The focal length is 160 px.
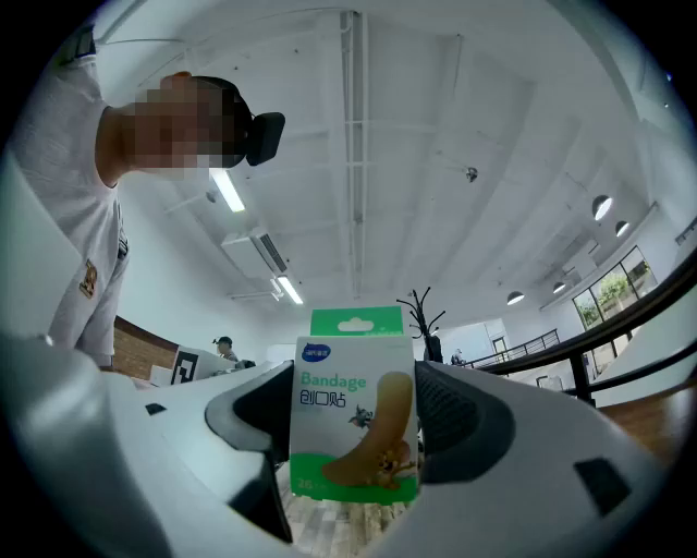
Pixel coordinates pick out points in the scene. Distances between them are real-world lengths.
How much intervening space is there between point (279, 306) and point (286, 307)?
257 mm

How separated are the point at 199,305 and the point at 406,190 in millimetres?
4704

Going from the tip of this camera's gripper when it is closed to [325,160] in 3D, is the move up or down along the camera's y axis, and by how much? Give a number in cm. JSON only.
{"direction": "up", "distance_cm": 192.3}

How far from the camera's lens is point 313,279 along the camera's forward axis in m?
4.443

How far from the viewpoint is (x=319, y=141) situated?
191.0 cm

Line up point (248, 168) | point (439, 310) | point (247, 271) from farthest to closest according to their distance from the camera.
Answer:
1. point (439, 310)
2. point (247, 271)
3. point (248, 168)

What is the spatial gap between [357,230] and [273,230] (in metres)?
1.675

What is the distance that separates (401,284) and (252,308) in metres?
4.665

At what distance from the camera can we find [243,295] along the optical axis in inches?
144.85

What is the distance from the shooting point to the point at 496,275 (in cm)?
473.4

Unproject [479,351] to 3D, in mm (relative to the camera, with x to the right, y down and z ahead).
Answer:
(5012, 2620, 5072)

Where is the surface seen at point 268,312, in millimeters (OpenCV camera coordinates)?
(-2777, 1004, 5307)

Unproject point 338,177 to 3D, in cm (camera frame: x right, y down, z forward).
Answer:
(-16.1, -157.5, 219.5)

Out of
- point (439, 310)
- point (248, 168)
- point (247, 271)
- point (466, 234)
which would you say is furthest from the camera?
point (439, 310)

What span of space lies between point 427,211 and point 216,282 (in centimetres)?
487.2

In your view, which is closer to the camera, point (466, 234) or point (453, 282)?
point (466, 234)

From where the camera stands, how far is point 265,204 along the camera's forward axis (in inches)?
100.19

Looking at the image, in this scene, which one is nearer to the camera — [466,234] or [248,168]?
[248,168]

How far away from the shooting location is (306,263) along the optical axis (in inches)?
153.38

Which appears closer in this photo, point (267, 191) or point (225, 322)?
point (267, 191)

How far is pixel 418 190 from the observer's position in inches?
104.41

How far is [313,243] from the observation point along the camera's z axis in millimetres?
3422

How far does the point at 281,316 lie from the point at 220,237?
126.08 inches

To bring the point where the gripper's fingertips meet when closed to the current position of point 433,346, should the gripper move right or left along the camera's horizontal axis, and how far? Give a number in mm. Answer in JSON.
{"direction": "right", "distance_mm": 647}

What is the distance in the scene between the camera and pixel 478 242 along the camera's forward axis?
12.243 ft

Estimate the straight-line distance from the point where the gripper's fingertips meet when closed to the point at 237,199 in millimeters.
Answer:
2528

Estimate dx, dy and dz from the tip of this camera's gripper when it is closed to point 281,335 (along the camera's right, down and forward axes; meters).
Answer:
(-2.172, 1.627, 4.870)
